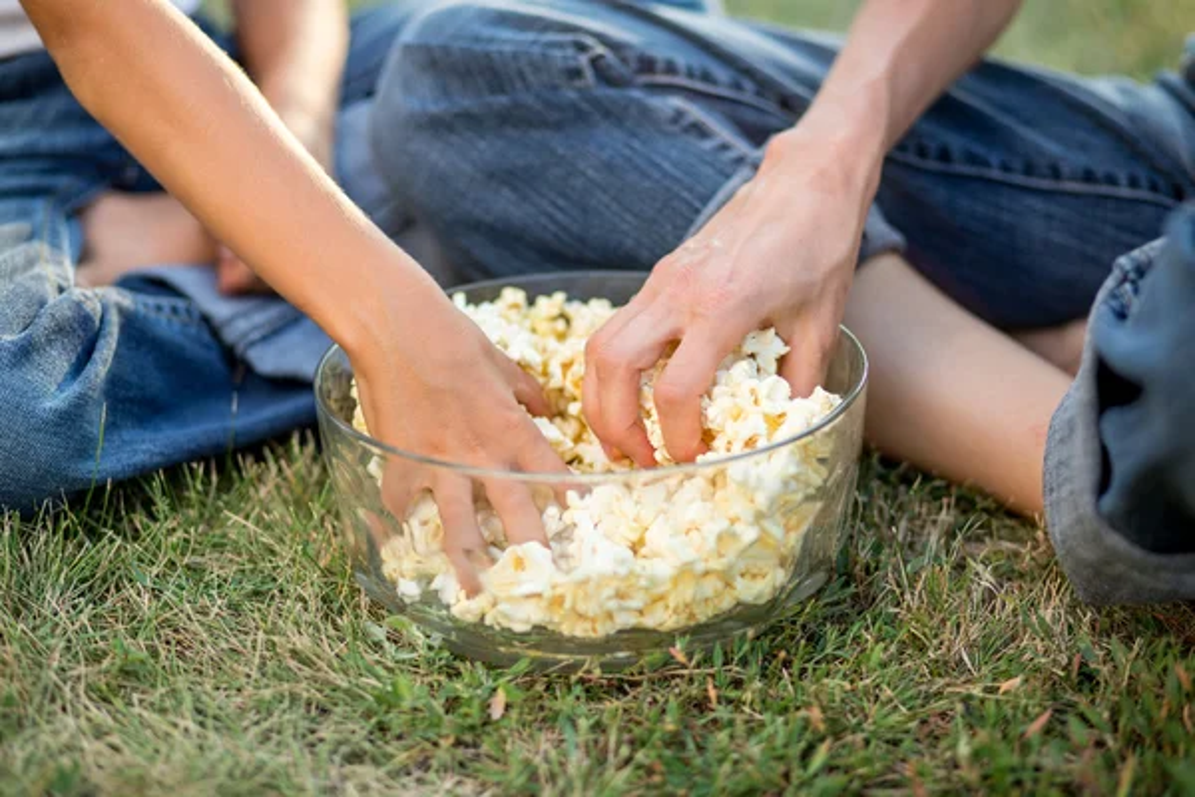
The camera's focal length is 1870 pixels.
Q: Am I right that the clear glass bowl located at (614, 650) is wider than 50 cm? Return a boolean.
A: False
Q: Could you estimate how far the clear glass bowl located at (614, 650) is from the camera, in cm?
A: 84.8 cm.
